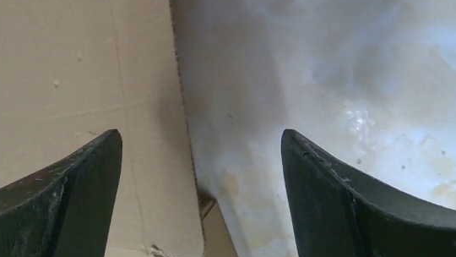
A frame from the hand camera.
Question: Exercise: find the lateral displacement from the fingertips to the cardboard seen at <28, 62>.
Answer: Measured left/right from the fingertips, the cardboard seen at <28, 62> sits 113 millimetres to the left.

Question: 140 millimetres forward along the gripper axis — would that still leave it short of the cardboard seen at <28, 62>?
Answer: no

